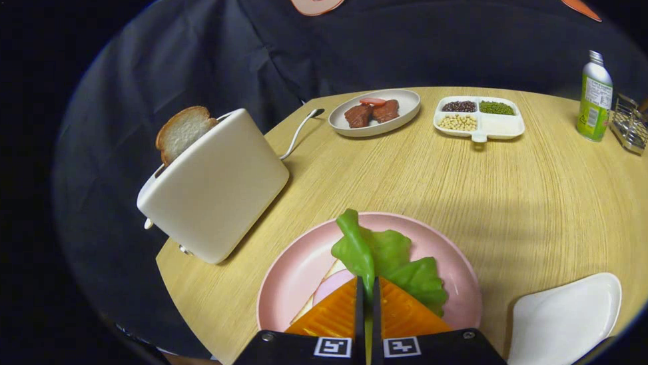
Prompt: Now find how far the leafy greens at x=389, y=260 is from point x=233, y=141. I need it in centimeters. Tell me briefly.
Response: Close to 25.6 cm.

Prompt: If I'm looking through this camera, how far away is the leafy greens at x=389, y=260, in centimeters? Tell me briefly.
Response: About 14.7 cm from the camera.

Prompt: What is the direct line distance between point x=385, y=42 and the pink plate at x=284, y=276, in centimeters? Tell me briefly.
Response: About 74.9 cm.

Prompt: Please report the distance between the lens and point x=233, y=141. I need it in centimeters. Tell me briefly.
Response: 28.1 cm.

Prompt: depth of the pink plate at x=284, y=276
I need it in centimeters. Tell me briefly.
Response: Roughly 21.4 cm.

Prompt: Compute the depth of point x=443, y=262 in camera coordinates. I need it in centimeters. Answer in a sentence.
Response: It's 15.1 cm away.

